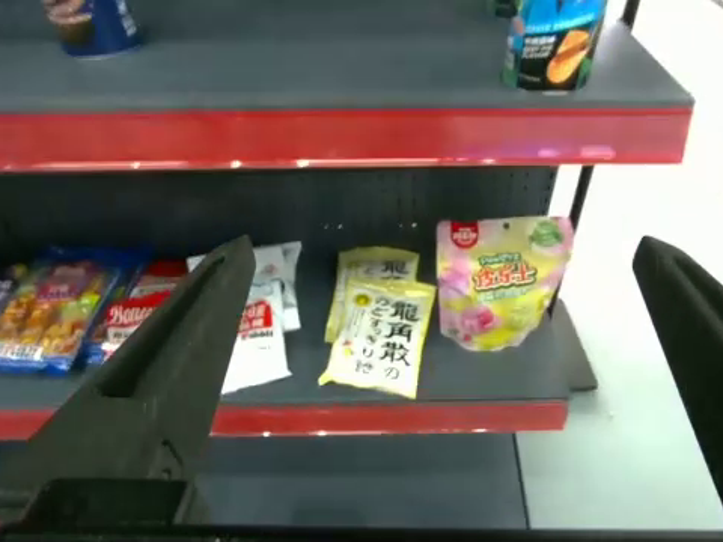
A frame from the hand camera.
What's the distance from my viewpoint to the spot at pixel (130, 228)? 85 centimetres
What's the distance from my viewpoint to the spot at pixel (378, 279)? 78 centimetres
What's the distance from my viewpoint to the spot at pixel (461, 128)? 35 centimetres
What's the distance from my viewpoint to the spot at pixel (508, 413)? 64 centimetres
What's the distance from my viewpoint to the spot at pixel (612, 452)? 110 centimetres
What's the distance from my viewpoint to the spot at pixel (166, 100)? 37 centimetres
